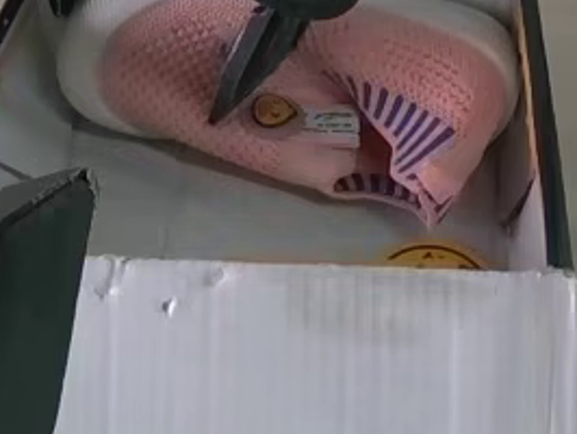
Okay, the point at 116,209 versus the point at 55,294: which one's closer to the camera?
point at 55,294
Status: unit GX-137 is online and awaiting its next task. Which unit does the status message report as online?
GX-137
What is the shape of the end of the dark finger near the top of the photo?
Tapered to a point
Camera distance of the point at 426,222 (cm)? Round it.
28
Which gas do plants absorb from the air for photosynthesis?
Carbon dioxide
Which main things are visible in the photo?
A pink shoe, a box and gripper fingers
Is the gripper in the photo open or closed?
The gripper is open.
Camera-to-pink shoe at pixel 315,79 range (cm)? Round it.
29
